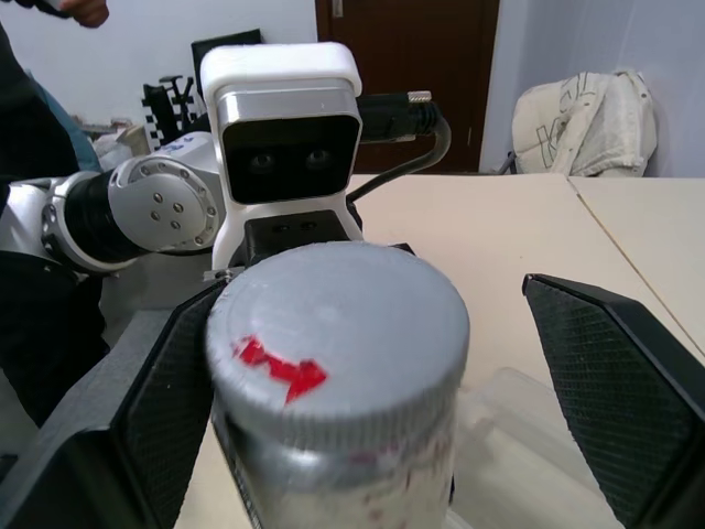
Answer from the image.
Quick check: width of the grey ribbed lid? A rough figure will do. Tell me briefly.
roughly 4 centimetres
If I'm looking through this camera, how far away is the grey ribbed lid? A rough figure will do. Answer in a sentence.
It's roughly 8 centimetres from the lens.
